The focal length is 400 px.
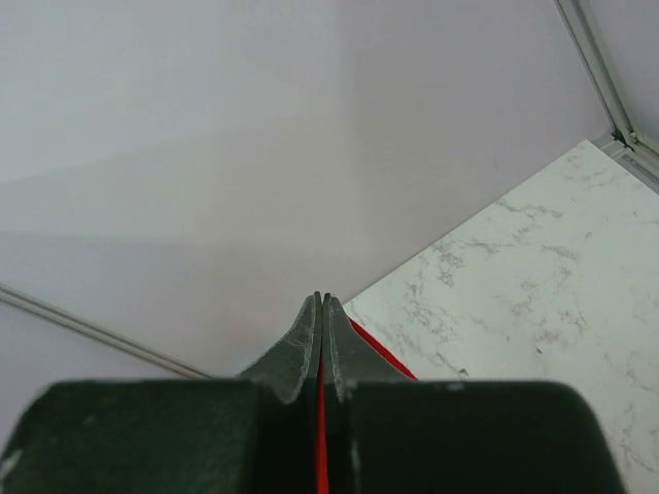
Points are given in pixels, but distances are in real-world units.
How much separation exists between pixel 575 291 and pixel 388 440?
730 millimetres

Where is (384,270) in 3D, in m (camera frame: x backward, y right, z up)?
(-0.977, 0.138, -0.054)

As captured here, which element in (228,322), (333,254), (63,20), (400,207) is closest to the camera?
(63,20)

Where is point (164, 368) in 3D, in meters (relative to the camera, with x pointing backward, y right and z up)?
(-1.124, -0.459, -0.340)

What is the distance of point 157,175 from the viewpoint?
76.0 centimetres

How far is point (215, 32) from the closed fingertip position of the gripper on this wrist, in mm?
603

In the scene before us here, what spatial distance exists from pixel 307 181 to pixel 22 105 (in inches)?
19.45

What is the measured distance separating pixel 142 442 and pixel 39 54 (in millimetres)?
778

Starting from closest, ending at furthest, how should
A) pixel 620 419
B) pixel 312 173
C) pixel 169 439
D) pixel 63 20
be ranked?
1. pixel 169 439
2. pixel 620 419
3. pixel 63 20
4. pixel 312 173

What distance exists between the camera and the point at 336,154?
0.77m

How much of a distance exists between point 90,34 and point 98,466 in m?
0.74

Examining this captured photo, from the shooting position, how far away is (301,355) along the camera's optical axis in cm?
8.9

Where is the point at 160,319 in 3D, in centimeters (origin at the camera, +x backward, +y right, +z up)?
(-103.2, -43.1, -18.4)

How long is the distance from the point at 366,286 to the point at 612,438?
586mm

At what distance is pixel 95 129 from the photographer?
2.267 ft

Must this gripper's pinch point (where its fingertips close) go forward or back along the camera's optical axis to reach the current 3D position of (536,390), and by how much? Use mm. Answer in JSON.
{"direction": "back", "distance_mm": 116}

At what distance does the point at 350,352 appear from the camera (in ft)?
0.30

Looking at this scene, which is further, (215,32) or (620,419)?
(215,32)

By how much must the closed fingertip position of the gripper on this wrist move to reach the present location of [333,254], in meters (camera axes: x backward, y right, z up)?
(-0.782, 0.015, 0.005)

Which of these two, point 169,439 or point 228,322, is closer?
point 169,439

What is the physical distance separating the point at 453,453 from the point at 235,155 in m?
0.76

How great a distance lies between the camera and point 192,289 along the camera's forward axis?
968 millimetres

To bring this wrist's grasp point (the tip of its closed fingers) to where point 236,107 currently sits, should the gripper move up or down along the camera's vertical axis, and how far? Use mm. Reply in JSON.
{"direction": "up", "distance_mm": 262}

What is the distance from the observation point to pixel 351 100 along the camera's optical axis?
698 mm

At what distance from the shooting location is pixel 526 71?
687mm

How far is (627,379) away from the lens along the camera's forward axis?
1.751 feet

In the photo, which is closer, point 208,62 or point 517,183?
point 208,62
